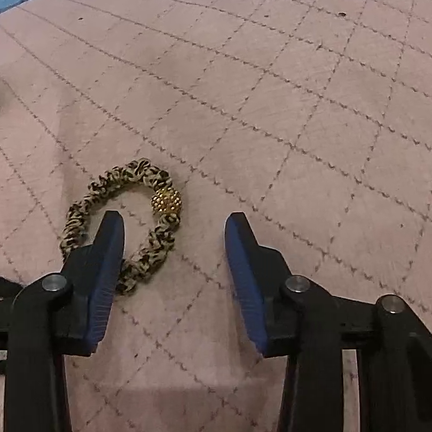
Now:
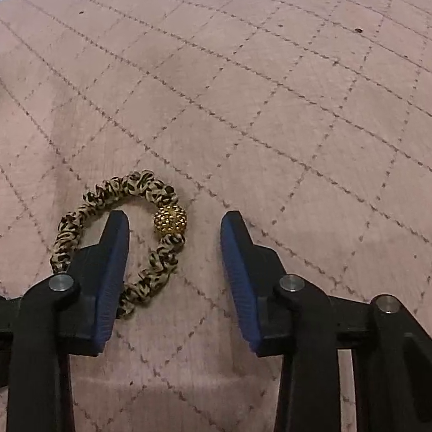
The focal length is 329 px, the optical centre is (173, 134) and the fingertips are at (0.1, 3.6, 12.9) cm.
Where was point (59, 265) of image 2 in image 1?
[67, 249]
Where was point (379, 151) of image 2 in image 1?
[363, 127]
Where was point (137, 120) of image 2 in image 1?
[135, 114]
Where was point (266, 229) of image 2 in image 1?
[256, 205]
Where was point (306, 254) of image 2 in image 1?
[294, 227]
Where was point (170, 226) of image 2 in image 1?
[165, 207]
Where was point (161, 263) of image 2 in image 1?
[158, 241]
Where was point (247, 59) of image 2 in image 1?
[236, 50]
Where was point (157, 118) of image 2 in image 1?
[153, 111]
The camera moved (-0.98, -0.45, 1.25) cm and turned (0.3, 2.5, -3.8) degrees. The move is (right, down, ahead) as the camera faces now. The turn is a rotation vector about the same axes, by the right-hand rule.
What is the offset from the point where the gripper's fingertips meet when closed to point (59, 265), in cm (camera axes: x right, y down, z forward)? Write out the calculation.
Same point in image 1: (67, 249)
Lens distortion: too large to triangulate
Depth ~ 11.9 cm
Right of the camera ~ -4.6 cm
Down from the camera ~ 5.2 cm
Offset = (right, down, depth) - fingertips = (-4.6, 5.2, 11.9) - (0.1, 3.6, 12.9) = (-4.7, 1.6, -1.0) cm
Between the fingers? maybe
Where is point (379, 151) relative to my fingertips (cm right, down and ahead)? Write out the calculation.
Same point in image 1: (363, 127)
Lens distortion: too large to triangulate
Depth ~ 12.8 cm
Right of the camera ~ 9.4 cm
Down from the camera ~ 0.8 cm
Offset = (right, down, depth) - fingertips = (9.4, 0.8, 12.8) - (0.1, 3.6, 12.9) = (9.3, -2.8, -0.1) cm
Between the fingers? no
